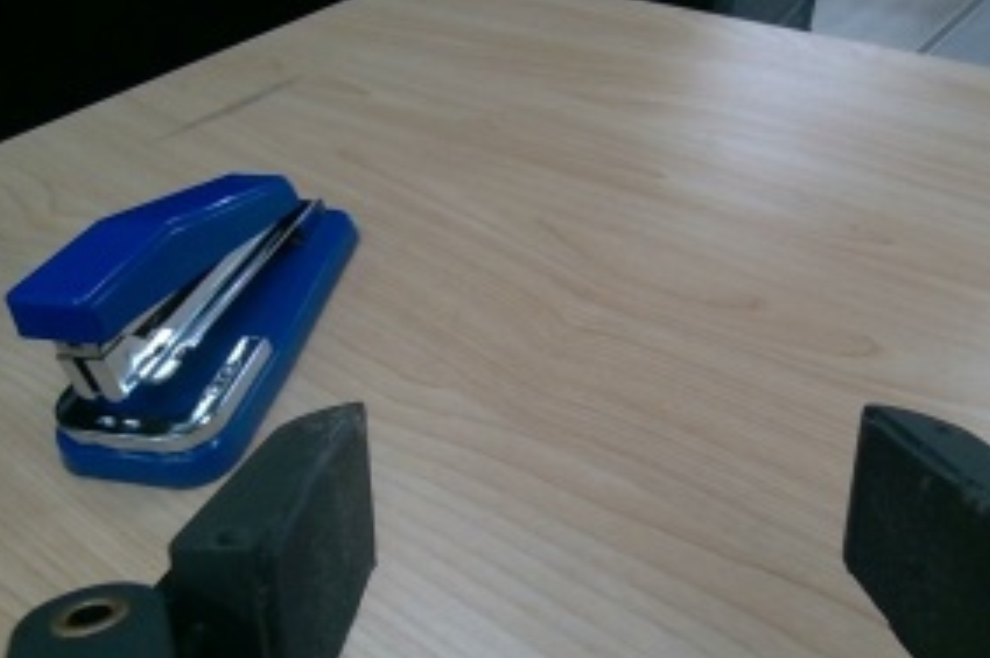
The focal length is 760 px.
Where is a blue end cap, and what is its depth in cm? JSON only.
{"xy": [148, 250], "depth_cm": 20.8}
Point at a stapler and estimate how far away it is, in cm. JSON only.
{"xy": [173, 302], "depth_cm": 22.9}
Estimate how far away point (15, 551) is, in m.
0.208
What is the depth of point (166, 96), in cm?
41.4
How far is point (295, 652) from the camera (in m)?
0.073
